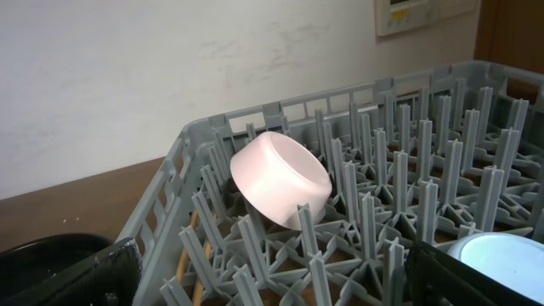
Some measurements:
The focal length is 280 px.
- the spot at (131, 177) z-depth: 575 millimeters
- far object the spot at (397, 116) vs the spot at (502, 134): The spot at (397, 116)
- camera range to the spot at (481, 150): 365 millimeters
- viewer distance to the spot at (198, 47): 543 millimeters
- the spot at (326, 271) depth value: 267 millimeters
- est. distance the spot at (308, 43) to the spot at (481, 150): 364 millimeters
- the spot at (308, 43) depth from viewpoint: 570 millimeters
- Euclidean the spot at (502, 134)–the spot at (397, 116): 181 millimeters
